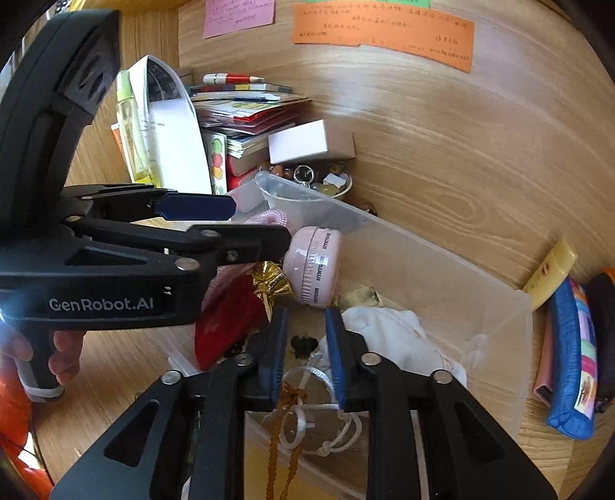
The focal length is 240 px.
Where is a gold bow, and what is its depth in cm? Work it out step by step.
Position in the image: (270, 280)
Endpoints: (257, 295), (287, 280)
Apparent size = sqrt((287 - 257)**2 + (295 - 280)**2) = 34 px
Real size ~ 2.3 cm
Depth = focal length * real size / apparent size = 240 * 2.3 / 34 = 16.2 cm
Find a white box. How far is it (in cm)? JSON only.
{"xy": [321, 139], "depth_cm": 20.4}
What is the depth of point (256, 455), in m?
0.107
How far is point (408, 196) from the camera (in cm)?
25.9
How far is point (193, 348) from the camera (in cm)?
16.4
